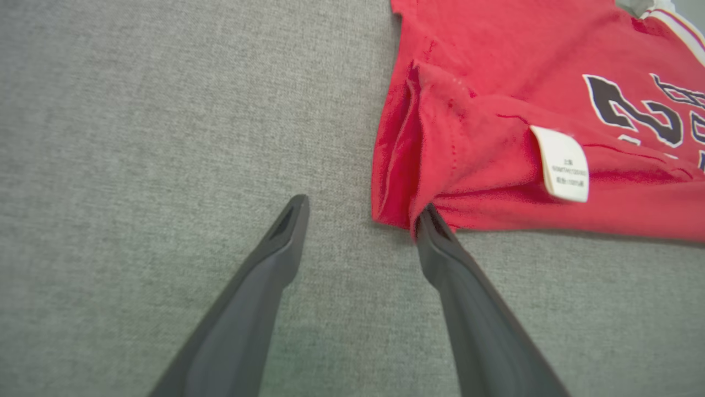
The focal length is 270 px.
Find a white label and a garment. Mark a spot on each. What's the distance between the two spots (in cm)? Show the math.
White label: pixel (566, 175), depth ≈ 10.8 cm
Garment: pixel (571, 68), depth ≈ 17.0 cm
Difference in the image plane ≈ 9.2 cm
Depth difference = 17.0 − 10.8 = 6.2 cm
Total distance = √(difference in the image plane² + depth difference²) = √(9.2² + 6.2²) = 11.1 cm
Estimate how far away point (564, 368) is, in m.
0.113
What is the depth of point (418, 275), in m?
0.108
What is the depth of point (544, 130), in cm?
11.4
